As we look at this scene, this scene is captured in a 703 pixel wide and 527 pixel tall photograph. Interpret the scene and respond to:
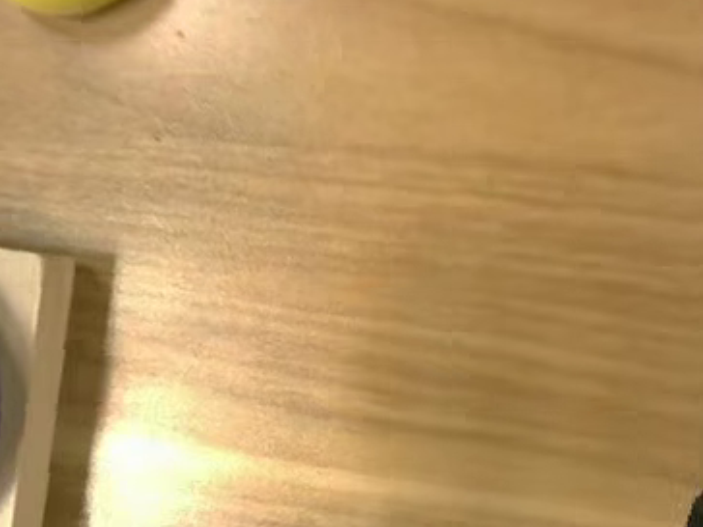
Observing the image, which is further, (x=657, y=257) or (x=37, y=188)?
(x=37, y=188)

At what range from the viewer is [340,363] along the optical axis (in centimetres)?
17.9

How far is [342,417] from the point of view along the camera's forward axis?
0.585 ft

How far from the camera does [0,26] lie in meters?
0.193

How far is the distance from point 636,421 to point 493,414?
0.102ft

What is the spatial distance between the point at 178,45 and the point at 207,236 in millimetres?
49

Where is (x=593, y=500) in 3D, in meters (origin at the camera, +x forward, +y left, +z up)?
(0.170, -0.054, -0.053)

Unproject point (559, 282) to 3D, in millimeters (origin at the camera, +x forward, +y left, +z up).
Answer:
(172, -47, -4)

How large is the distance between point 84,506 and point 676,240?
0.512 ft

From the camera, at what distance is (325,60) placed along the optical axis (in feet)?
0.593

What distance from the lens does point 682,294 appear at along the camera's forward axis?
0.554ft

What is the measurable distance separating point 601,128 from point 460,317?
53 mm

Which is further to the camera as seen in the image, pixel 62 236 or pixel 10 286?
pixel 62 236

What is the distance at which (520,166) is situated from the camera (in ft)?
0.571

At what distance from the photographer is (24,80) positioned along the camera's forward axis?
192mm

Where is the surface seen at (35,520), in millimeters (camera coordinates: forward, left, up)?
(180, 77, -63)

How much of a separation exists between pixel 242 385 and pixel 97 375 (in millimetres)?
38

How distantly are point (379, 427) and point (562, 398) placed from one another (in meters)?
0.042

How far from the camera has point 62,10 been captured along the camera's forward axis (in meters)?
0.181

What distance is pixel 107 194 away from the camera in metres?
0.188
